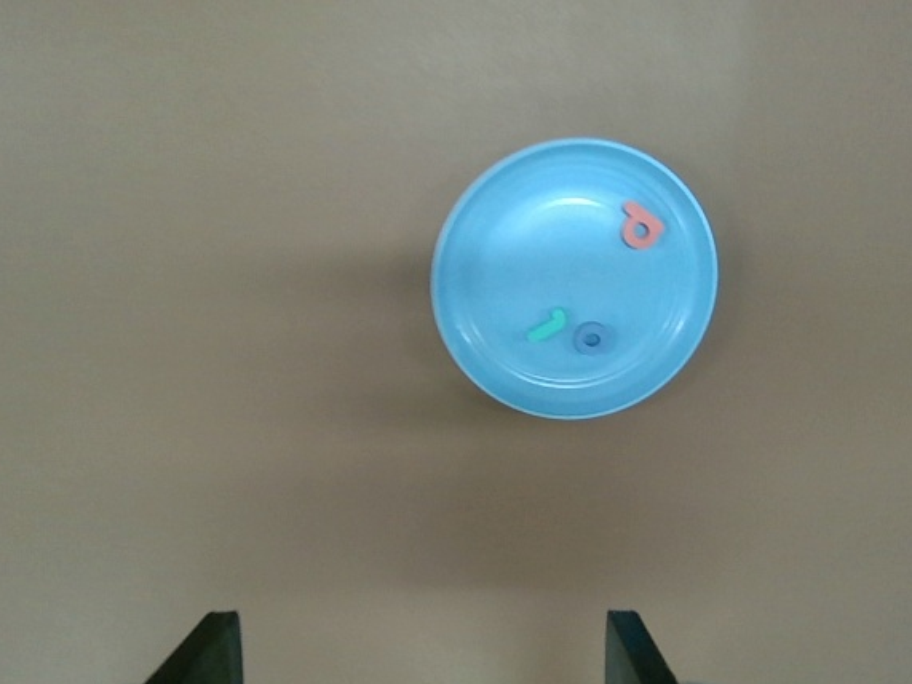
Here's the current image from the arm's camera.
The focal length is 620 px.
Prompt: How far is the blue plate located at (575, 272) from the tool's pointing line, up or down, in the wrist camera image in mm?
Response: It's 122 mm up.

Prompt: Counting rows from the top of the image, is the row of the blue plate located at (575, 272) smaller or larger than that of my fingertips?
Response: The row number is smaller for the blue plate located at (575, 272).

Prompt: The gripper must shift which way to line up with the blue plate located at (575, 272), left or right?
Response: I'm going with right.

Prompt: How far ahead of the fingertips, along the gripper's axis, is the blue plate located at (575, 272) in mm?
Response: It's 297 mm.

